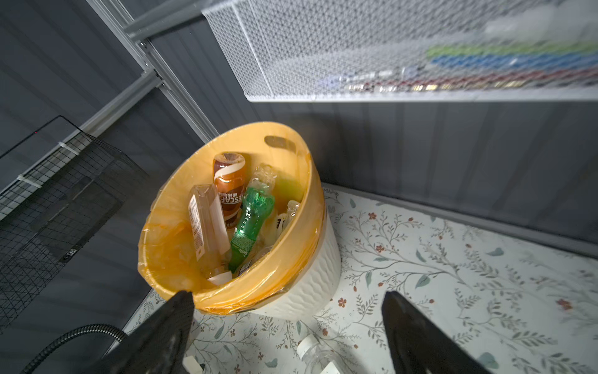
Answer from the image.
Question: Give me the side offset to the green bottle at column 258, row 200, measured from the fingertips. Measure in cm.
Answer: left 6 centimetres

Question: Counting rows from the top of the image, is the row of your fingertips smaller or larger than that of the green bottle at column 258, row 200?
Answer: larger

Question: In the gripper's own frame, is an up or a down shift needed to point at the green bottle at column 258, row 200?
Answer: down

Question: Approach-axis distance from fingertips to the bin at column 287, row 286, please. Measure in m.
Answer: 0.11 metres

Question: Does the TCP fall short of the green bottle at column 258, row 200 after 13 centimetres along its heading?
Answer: yes

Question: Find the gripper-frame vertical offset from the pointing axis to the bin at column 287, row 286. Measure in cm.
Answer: down 12 centimetres

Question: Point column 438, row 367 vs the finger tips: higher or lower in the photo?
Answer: lower

